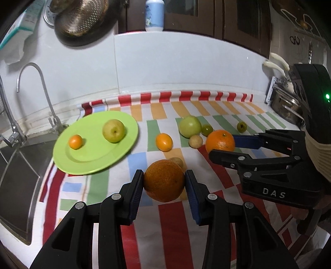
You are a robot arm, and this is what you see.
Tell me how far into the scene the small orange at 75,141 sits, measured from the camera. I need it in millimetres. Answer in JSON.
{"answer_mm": 231}

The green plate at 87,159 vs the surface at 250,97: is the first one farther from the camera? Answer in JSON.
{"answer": false}

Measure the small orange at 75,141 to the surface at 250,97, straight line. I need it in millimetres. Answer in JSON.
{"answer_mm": 685}

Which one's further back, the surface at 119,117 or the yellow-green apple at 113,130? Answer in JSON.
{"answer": "surface at 119,117"}

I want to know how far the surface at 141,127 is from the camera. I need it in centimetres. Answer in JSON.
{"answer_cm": 31.4}

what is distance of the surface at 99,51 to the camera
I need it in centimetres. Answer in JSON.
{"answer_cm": 28.7}

